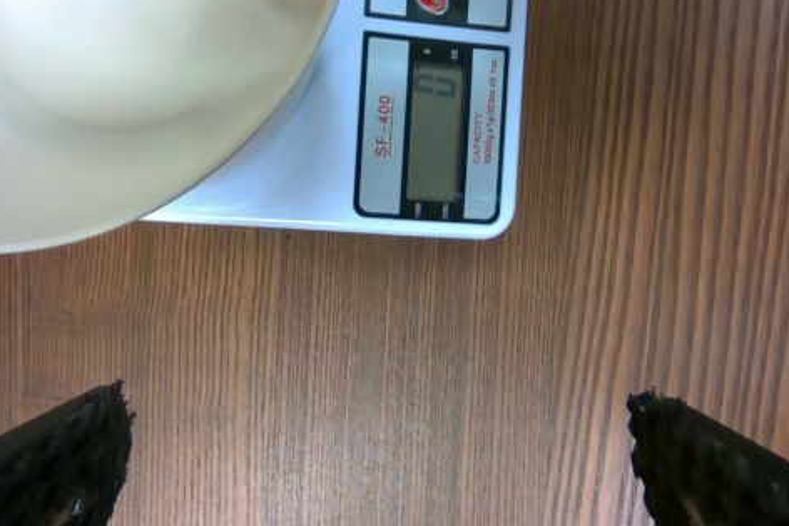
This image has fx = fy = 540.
Which way should you move, and how far in each direction, so you point directly at the scale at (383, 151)?
=> left 0.3 centimeters and up 0.9 centimeters
How far past the fingertips, in the pointing direction, is the display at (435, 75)?
=> about 13.6 centimeters
State the up/down offset of the white bowl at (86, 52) from the gripper's pointing line in the end effector's frame.
=> up 4.6 centimeters
